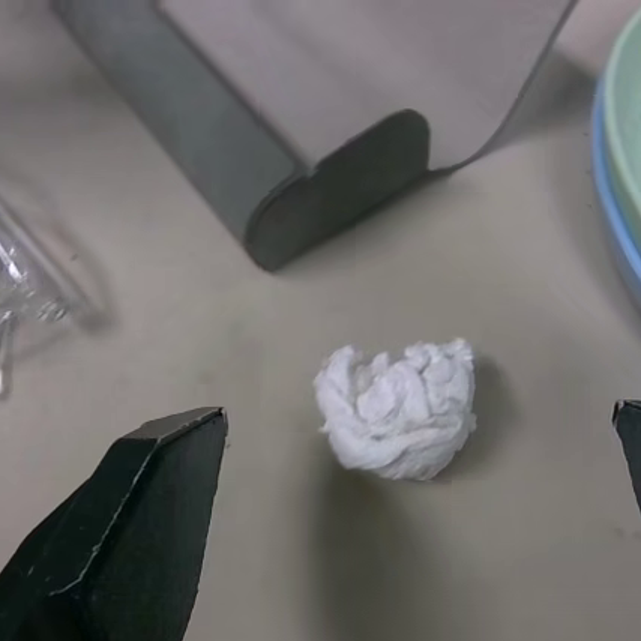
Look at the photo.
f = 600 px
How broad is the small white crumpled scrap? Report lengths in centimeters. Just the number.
3.1
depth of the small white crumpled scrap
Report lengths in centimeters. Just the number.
12.1
